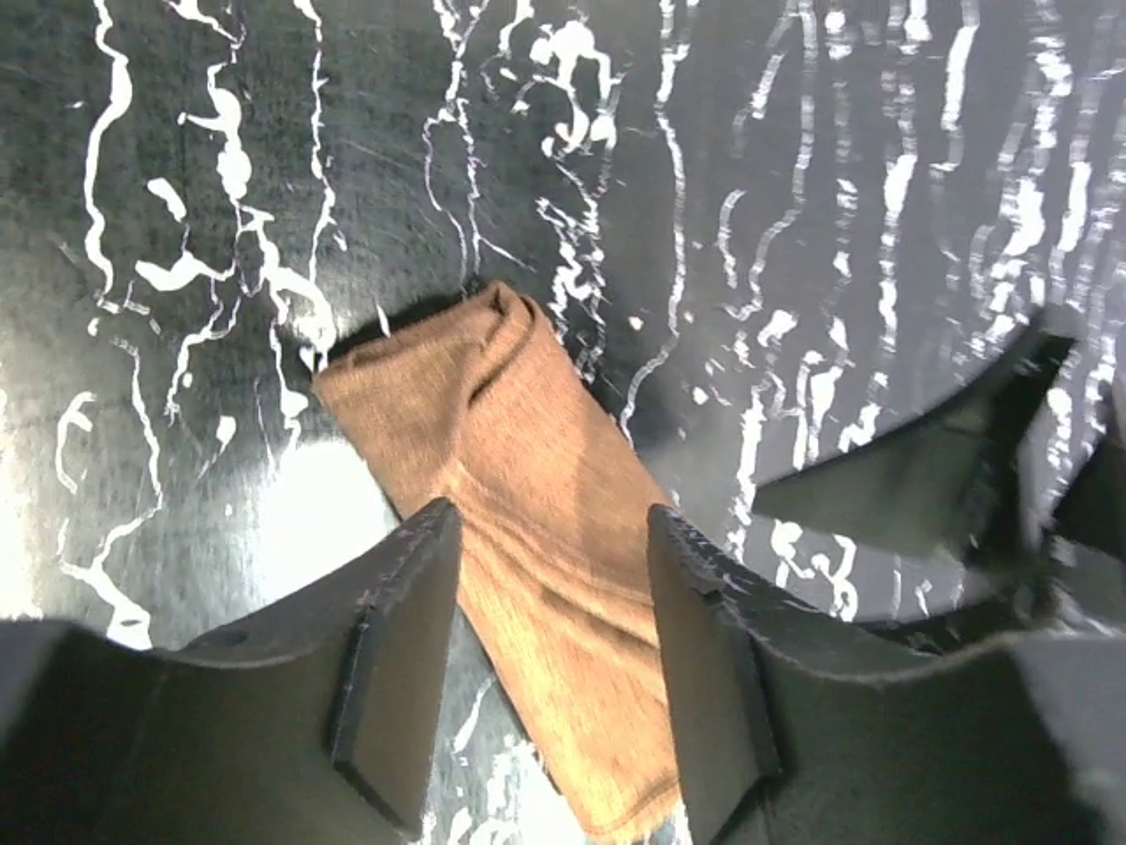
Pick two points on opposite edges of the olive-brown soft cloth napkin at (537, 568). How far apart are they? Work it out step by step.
Actual size ≈ 9.0 cm
Edge pixels: (466, 613), (662, 492)
Size in the image = √((662 - 466)² + (613 - 492)²) = 230 px
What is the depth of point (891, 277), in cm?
35.1
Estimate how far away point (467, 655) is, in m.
0.272
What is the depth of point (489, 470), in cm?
23.4
